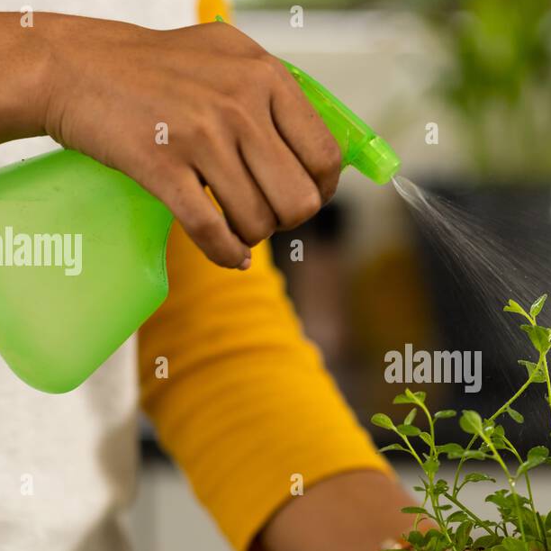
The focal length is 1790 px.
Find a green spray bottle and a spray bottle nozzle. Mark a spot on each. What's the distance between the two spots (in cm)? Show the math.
Green spray bottle: at (83, 251), depth ≈ 68.8 cm
Spray bottle nozzle: at (347, 129), depth ≈ 69.5 cm
Gap in the image plane ≈ 11.2 cm
Depth gap = 69.5 − 68.8 = 0.7 cm
Total distance = √(gap in the image plane² + depth gap²) = √(11.2² + 0.7²) = 11.2 cm
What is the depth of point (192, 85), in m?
0.664
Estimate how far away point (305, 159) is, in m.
0.678
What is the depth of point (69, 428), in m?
1.019
